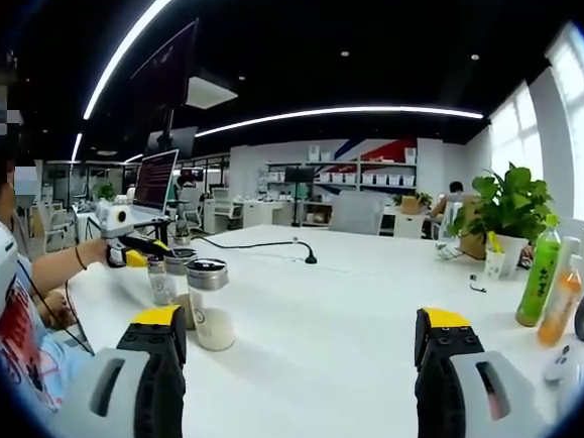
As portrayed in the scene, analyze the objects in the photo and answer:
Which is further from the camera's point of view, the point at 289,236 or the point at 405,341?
the point at 289,236

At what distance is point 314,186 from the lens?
216.34 inches

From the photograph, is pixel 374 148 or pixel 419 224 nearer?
pixel 419 224

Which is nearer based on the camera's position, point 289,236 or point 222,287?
point 222,287

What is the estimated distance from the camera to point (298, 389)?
0.184 meters

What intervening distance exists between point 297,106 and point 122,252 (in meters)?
4.117

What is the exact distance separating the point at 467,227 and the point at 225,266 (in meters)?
0.762

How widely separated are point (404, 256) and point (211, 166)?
18.617ft

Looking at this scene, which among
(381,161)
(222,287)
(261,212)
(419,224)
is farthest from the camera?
(381,161)

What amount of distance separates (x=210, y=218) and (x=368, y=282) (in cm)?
382.7

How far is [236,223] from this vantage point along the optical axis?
3912mm

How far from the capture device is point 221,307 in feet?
0.779

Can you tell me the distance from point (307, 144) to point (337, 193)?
149.1cm

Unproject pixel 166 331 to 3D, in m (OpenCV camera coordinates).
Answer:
(-0.059, 0.053, 0.077)

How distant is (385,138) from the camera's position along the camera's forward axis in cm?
460.5

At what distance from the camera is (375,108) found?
9.971 ft

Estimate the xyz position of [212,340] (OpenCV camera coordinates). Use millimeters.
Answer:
(-108, 162, 236)

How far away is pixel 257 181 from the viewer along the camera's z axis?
5566mm

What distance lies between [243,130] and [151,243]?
5.554m

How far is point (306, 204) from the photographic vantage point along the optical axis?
17.497 ft

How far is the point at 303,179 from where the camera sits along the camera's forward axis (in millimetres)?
4049

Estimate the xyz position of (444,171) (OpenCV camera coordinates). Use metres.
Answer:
(3.559, -1.113, 3.974)

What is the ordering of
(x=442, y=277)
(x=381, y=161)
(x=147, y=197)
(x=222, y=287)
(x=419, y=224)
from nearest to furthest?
(x=222, y=287)
(x=442, y=277)
(x=147, y=197)
(x=419, y=224)
(x=381, y=161)
